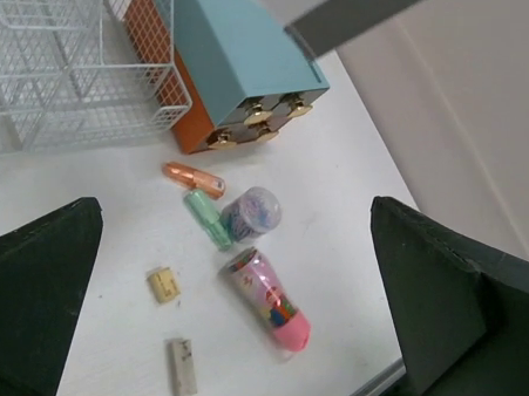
To protect a centred gripper from the yellow eraser, on which side should a bumper pad go, left or right? Answer in JSON.
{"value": "left"}
Which thirds line would the yellow eraser have to cross the centre of the frame to reach: left or right? Answer in JSON.
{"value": "right"}
